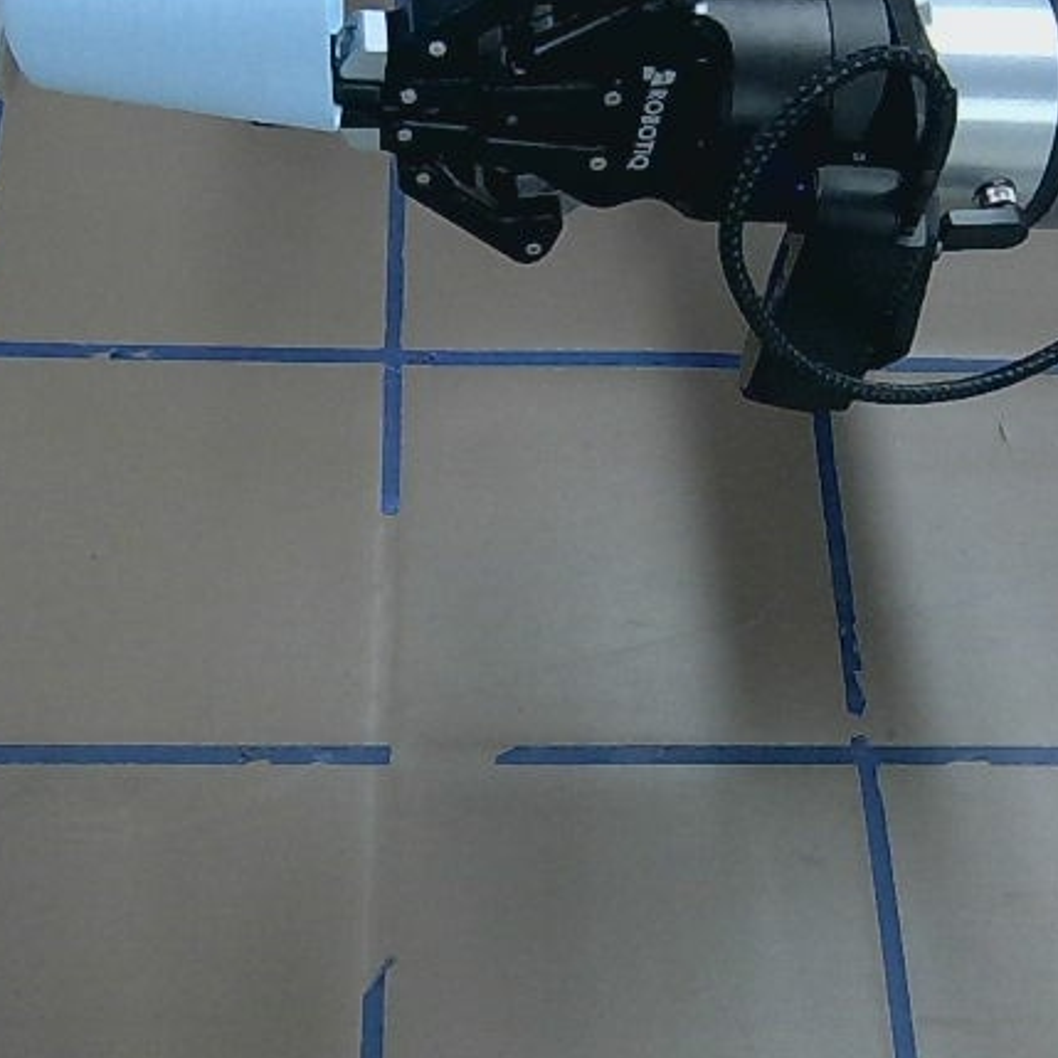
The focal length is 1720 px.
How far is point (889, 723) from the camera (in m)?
0.872
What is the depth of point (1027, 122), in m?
0.489
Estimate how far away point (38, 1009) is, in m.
0.786
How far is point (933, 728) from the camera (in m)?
0.871
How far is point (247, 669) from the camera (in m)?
0.872
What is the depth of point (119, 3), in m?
0.434
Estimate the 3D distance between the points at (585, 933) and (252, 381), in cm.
35.6
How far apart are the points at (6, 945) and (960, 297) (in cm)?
62.9
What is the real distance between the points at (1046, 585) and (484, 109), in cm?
54.2
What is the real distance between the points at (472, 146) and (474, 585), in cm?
42.7
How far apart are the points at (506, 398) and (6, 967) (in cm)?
39.3
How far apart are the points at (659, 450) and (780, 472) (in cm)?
6.8
